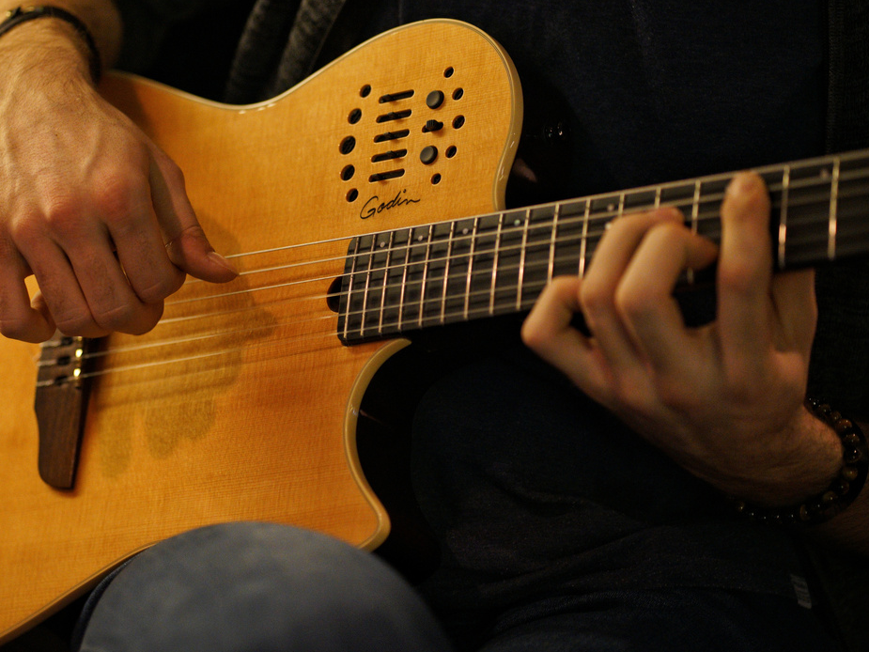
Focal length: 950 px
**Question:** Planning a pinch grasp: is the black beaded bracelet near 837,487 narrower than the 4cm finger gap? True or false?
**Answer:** False

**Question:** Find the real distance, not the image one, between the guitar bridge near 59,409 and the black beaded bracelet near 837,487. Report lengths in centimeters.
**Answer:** Approximately 44.2cm

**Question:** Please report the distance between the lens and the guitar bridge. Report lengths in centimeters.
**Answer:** Approximately 57.6cm

